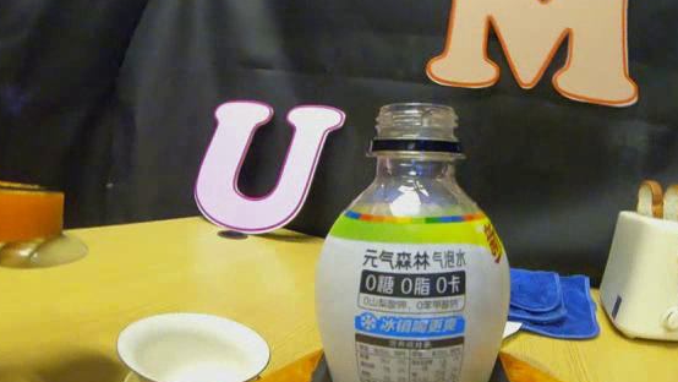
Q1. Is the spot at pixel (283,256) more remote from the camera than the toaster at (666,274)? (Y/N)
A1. Y

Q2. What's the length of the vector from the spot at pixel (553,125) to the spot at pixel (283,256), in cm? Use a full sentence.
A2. The vector from the spot at pixel (553,125) to the spot at pixel (283,256) has a length of 52.2 cm.

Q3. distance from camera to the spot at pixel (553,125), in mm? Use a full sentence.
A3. The depth of the spot at pixel (553,125) is 568 mm.

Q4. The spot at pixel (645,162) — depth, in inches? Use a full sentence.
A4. From the viewpoint of this photo, the spot at pixel (645,162) is 19.7 in away.

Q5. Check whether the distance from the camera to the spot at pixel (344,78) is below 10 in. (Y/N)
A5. N

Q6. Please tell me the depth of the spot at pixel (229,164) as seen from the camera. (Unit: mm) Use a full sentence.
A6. The estimated depth of the spot at pixel (229,164) from the camera is 784 mm.

